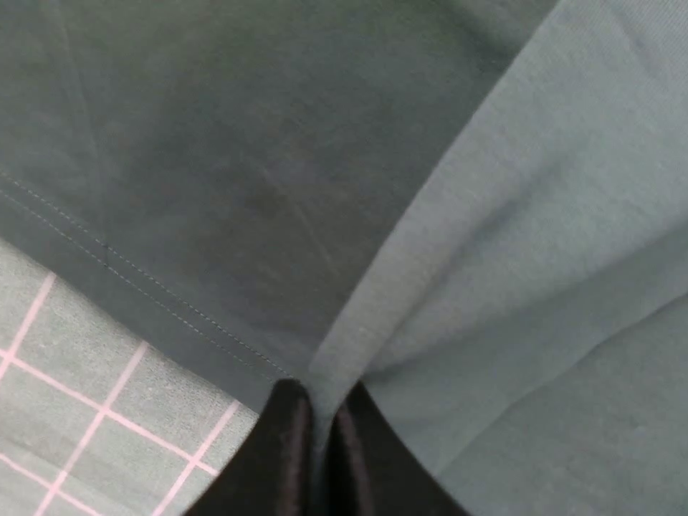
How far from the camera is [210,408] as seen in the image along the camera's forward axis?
23.5cm

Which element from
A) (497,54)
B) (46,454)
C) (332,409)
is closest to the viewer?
(332,409)

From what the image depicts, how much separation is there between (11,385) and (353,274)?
0.136 metres

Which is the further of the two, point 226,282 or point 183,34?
point 226,282

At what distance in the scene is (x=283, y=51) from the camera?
7.38 inches

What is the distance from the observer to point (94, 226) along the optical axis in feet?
0.690

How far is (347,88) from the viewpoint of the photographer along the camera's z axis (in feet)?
0.625

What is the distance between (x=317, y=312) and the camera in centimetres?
21.7

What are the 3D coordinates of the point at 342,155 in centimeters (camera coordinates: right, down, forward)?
(0.0, -3.1, 19.8)

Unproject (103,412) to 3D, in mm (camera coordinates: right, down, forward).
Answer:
(-90, 58, 238)

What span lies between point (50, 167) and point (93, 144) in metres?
0.017

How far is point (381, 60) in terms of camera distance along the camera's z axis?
0.187m

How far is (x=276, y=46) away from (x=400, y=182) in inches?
2.14

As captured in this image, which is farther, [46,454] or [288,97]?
[46,454]

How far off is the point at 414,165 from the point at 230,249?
65 mm

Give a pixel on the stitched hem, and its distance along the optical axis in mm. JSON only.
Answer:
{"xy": [57, 214], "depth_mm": 209}

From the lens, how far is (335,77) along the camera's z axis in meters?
0.189

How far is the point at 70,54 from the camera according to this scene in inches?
7.49
